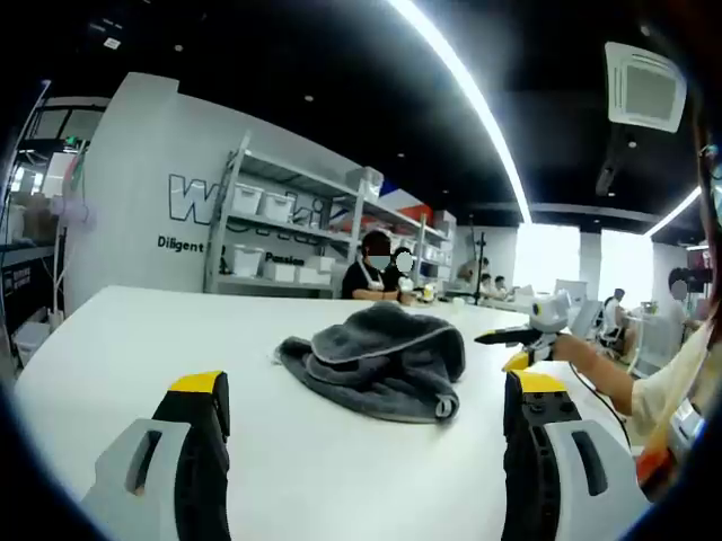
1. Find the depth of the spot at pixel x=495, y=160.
about 3.093 m
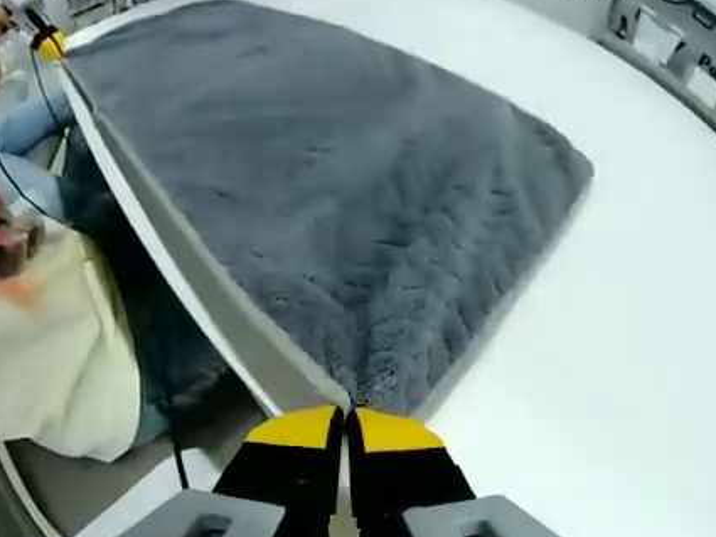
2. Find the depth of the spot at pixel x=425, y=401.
about 0.141 m
